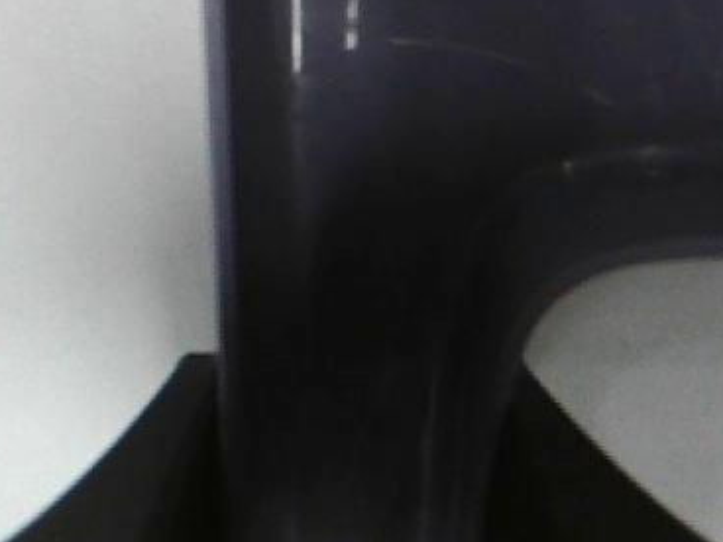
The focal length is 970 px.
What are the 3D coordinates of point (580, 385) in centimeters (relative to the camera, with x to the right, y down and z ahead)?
(2.8, 1.5, 12.8)

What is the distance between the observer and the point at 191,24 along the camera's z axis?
11.1 cm

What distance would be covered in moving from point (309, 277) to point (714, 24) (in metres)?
0.056

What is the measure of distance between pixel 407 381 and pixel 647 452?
0.034 m

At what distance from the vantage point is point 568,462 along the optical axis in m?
0.094

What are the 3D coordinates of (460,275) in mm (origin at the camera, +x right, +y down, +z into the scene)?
(12, 1, 121)

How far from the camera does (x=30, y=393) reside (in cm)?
13.8

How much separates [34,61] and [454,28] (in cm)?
5.1

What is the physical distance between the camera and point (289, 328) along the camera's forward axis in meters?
0.122

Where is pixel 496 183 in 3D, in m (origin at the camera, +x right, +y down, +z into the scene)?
(0.016, -0.011, 0.117)

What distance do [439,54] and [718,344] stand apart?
0.167ft

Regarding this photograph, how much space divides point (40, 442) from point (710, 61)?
0.339 ft

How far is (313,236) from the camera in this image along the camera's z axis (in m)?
0.118

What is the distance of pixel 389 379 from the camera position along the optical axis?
12.4 cm

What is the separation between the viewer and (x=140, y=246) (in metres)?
0.126

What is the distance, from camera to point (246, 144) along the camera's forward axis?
0.378 ft

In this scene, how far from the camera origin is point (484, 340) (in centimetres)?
12.3
